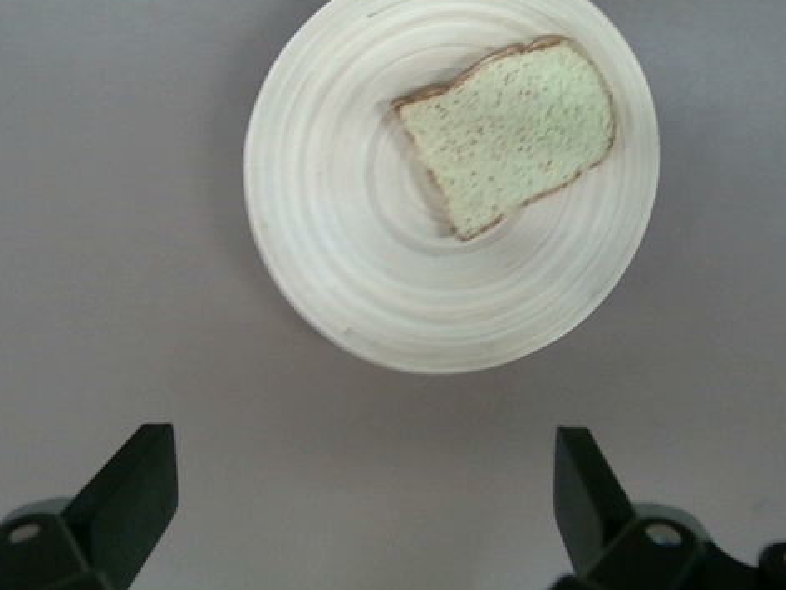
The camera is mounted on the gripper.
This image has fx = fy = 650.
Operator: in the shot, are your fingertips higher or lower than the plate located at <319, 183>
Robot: lower
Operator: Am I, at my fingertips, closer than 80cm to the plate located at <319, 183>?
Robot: yep
